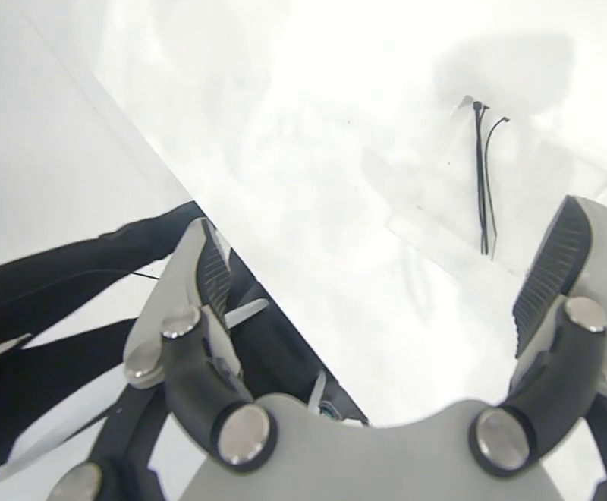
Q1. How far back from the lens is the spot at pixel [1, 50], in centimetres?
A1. 207.0 centimetres

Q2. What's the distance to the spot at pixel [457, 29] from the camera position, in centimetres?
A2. 16.2 centimetres

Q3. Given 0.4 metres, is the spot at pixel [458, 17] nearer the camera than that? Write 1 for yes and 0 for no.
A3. 1

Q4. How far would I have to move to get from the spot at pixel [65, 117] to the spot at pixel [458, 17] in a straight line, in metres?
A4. 2.279 metres

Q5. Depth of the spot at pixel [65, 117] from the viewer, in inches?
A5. 77.0 inches

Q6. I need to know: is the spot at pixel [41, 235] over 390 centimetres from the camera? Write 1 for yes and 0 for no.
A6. 0

